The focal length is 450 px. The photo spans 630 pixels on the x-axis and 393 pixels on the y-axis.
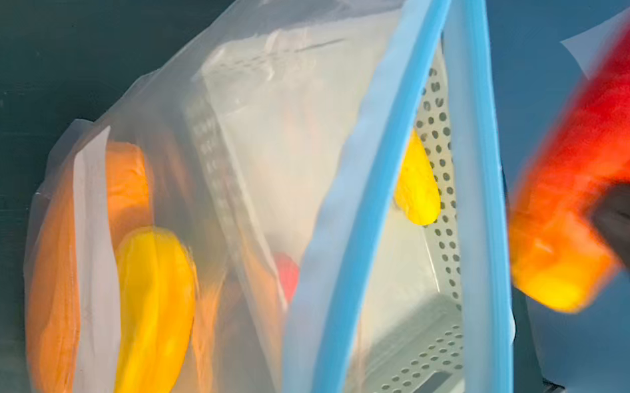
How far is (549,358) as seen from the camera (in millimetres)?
649

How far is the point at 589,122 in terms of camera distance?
0.142 metres

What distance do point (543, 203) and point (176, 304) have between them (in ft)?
0.681

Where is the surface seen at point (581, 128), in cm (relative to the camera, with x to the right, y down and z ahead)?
(8.4, -2.0, 14.3)

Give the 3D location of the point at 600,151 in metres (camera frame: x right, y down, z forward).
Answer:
(0.087, -0.013, 0.138)

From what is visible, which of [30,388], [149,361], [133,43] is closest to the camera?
[149,361]

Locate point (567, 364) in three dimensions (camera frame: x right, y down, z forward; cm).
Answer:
(34.7, 21.6, 63.3)

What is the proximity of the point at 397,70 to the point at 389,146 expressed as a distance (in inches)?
0.69

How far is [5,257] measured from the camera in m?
0.293

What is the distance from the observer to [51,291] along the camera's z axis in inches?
10.48

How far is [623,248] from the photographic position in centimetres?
14.5

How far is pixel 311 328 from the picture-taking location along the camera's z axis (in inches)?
3.35

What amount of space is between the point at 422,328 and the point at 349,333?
0.441m

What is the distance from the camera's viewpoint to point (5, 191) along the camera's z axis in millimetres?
294

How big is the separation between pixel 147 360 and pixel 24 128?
6.79 inches

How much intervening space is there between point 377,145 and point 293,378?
46mm

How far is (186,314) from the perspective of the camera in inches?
10.94

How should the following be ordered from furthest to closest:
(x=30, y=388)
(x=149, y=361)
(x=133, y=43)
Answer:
(x=133, y=43) → (x=30, y=388) → (x=149, y=361)

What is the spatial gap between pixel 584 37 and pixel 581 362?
394 mm

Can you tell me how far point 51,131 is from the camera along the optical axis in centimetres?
31.0

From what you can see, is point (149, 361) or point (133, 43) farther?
point (133, 43)
